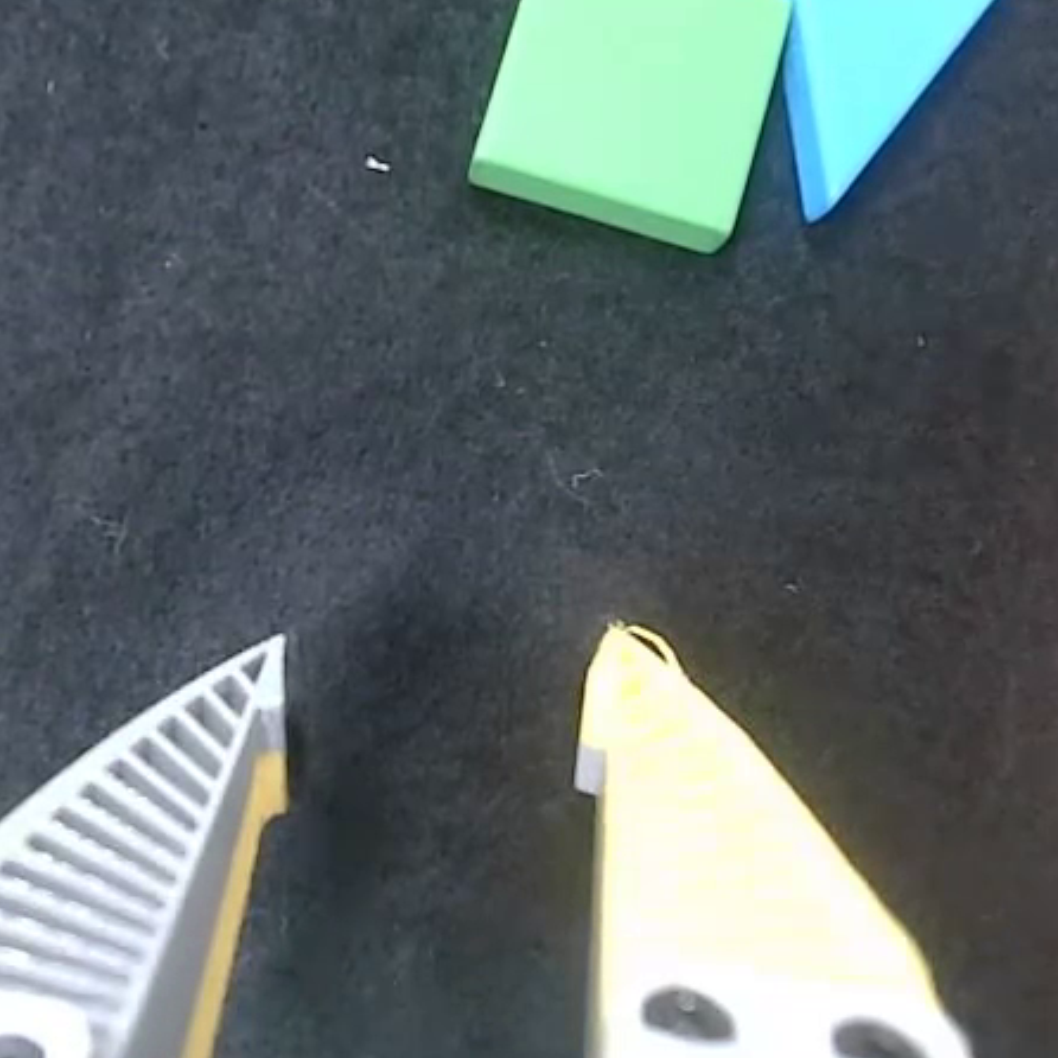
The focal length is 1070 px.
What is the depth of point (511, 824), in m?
0.145
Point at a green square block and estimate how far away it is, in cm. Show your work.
Location: (629, 98)
Endpoints: (506, 52), (760, 128)
Size in the image = √((760 - 506)² + (128 - 52)²) = 265 px
True size ≈ 3.7 cm
Distance = focal length × true size / size in the image = 1070 × 3.7 / 265 = 14.9 cm
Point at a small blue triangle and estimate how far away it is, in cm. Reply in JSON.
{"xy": [878, 20], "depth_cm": 15.4}
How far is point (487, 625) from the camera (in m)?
0.148
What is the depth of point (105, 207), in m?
0.156
